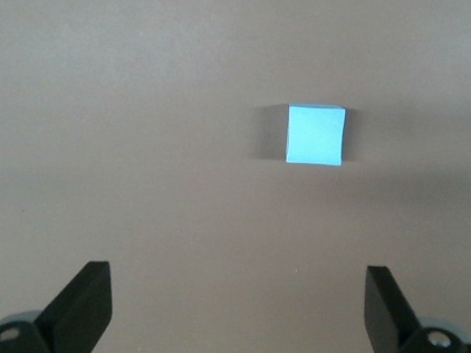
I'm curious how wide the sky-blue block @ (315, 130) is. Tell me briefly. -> The breadth of the sky-blue block @ (315, 130) is about 2.3 inches.
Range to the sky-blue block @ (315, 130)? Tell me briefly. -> The sky-blue block @ (315, 130) appears at a camera distance of 18.3 inches.
